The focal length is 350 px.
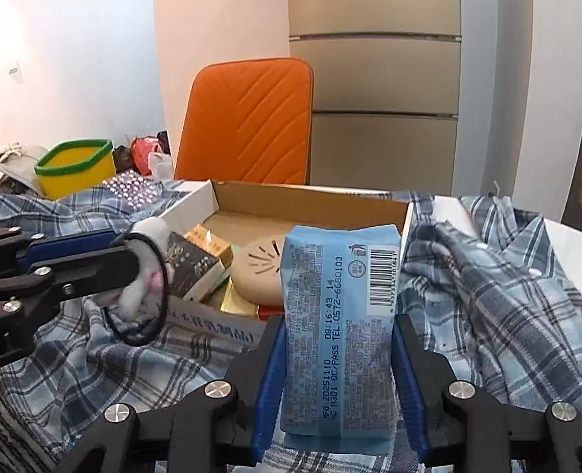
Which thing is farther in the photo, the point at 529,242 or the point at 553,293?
the point at 529,242

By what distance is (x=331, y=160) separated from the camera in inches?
43.44

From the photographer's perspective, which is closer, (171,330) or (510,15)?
(171,330)

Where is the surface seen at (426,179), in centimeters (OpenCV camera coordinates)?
(43.1, -18.3, 104.0)

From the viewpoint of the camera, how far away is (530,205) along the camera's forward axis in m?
1.02

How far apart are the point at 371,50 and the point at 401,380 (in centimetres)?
100.5

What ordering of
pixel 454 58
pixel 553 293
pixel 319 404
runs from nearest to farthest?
pixel 319 404 → pixel 553 293 → pixel 454 58

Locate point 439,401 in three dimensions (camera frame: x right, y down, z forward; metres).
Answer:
(0.034, 0.039, 0.069)

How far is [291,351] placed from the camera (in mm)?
114

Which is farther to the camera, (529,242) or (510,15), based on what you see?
(510,15)

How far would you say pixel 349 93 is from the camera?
0.97 meters

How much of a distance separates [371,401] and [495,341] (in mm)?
143

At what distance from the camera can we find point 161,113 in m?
3.30

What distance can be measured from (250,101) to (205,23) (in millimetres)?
1142

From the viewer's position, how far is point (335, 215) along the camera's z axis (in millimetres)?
361

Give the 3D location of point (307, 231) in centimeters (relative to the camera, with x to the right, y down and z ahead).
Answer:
(0.6, -0.2, 12.2)

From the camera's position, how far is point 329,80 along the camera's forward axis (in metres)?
0.97

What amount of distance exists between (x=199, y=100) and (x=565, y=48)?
3.625 feet

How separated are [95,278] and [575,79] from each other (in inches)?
50.29

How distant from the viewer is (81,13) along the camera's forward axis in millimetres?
2087

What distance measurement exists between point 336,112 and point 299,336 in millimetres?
1003

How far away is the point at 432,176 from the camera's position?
1.03m

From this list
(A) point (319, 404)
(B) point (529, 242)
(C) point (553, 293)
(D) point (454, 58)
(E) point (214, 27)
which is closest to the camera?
(A) point (319, 404)
